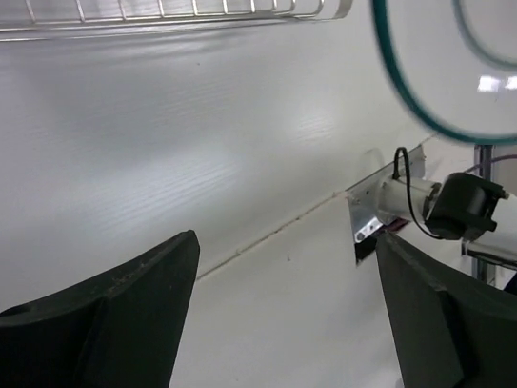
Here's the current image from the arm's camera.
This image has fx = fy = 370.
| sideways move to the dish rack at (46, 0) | left 6.8 in |
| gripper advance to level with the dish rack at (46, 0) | 7.5 in |
